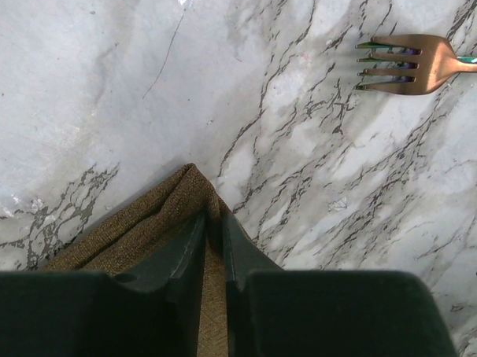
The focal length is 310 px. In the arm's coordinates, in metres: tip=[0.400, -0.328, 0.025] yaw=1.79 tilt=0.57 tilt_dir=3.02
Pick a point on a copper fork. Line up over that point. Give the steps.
Copper fork: at (428, 60)
Spot straight below the gripper: (213, 219)
Offset right in the picture ≈ 0.101 m
Offset up in the picture ≈ 0.073 m
Picture right, in the arm's axes = (cos(yaw), sin(yaw)) = (cos(1.79), sin(1.79)) = (-0.217, 0.976)
Picture up, in the arm's axes = (-sin(yaw), cos(yaw)) = (-0.976, -0.217)
Move = offset right · picture right + offset up · picture up = 0.101 · (-0.217, 0.976) + 0.073 · (-0.976, -0.217) = (-0.093, 0.083) m
Target = tip + move = (0.400, -0.328) + (-0.093, 0.083) = (0.307, -0.245) m
Distance to move = √((-0.093)² + 0.083²) = 0.125 m
Already lined up (within 0.02 m)? 0.125 ≥ 0.02, so no
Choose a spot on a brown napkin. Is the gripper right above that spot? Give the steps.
Brown napkin: at (142, 227)
Spot straight below the gripper: (213, 219)
Offset right in the picture ≈ -0.034 m
Offset up in the picture ≈ 0.001 m
Picture right, in the arm's axes = (cos(yaw), sin(yaw)) = (cos(1.79), sin(1.79)) = (-0.217, 0.976)
Picture up, in the arm's axes = (-sin(yaw), cos(yaw)) = (-0.976, -0.217)
Move = offset right · picture right + offset up · picture up = -0.034 · (-0.217, 0.976) + 0.001 · (-0.976, -0.217) = (0.006, -0.033) m
Target = tip + move = (0.400, -0.328) + (0.006, -0.033) = (0.406, -0.361) m
Distance to move = √(0.006² + (-0.033)²) = 0.034 m
Lined up (within 0.02 m)? 0.034 ≥ 0.02, so no
